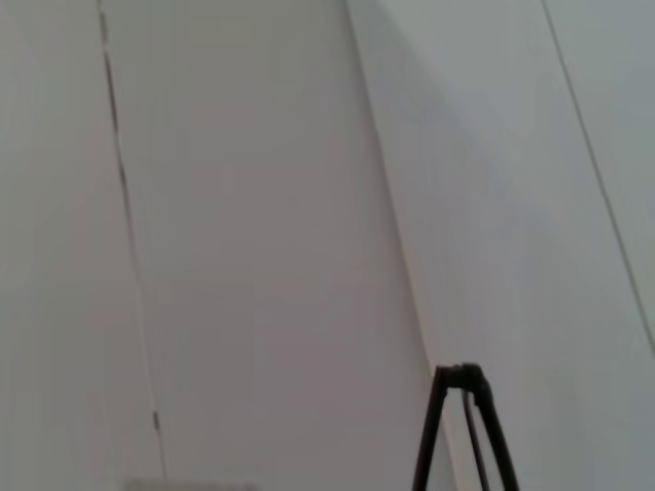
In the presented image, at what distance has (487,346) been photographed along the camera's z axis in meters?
0.745

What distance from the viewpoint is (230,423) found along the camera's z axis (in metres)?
0.748

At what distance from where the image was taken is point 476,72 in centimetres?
73.2

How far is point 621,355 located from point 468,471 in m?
0.301

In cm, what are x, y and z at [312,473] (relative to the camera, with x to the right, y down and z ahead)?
(-2.7, 27.8, 76.5)

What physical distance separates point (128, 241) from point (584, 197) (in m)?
0.519

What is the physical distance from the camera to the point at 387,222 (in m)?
0.875

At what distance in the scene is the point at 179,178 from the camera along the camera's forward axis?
78.5 cm

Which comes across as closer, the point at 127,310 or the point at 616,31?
the point at 616,31

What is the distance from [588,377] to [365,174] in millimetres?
398

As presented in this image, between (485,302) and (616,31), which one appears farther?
(485,302)

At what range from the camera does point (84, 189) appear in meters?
0.749

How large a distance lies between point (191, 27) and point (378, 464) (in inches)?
24.40

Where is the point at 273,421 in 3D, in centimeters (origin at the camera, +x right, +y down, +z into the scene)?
(-7.5, 21.5, 76.4)

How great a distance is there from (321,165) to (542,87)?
0.307 metres

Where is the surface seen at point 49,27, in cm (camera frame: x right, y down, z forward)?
(-35.1, -27.2, 77.2)

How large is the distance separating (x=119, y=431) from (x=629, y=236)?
1.905ft

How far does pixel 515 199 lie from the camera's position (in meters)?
0.694

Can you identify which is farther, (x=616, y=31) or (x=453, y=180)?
(x=453, y=180)

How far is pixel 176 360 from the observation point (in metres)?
0.744

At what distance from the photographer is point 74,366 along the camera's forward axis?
0.709 m
